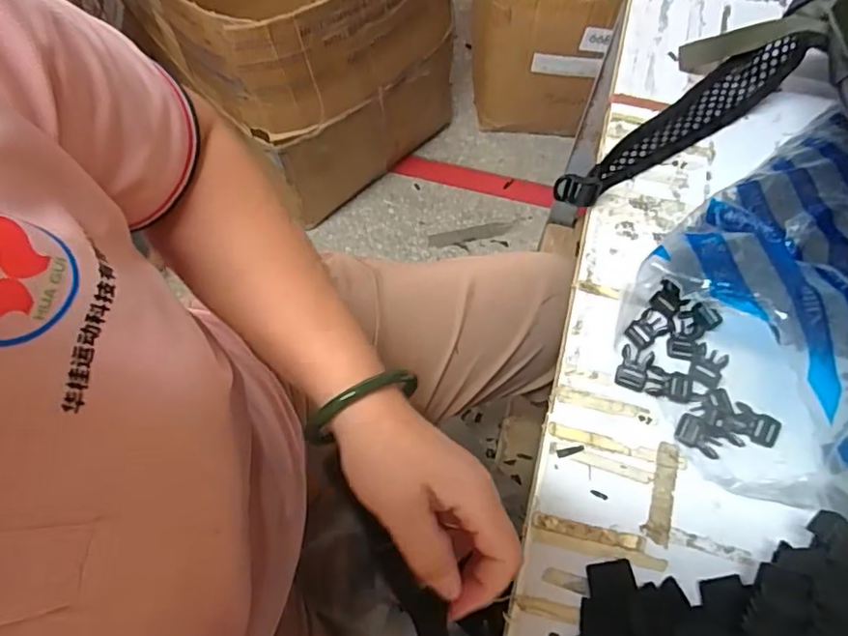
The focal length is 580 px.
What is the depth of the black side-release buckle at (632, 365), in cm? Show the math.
Edge pixels: (650, 351), (637, 392)
Real size ~ 3.2 cm
Apparent size = sqrt((650 - 637)**2 + (392 - 351)**2) = 43 px
Depth = focal length * real size / apparent size = 580 * 3.2 / 43 = 43.2 cm
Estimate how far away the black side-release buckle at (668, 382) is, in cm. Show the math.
Edge pixels: (646, 380), (692, 391)
Real size ~ 3.5 cm
Apparent size = sqrt((692 - 646)**2 + (391 - 380)**2) = 47 px
Depth = focal length * real size / apparent size = 580 * 3.5 / 47 = 43.2 cm
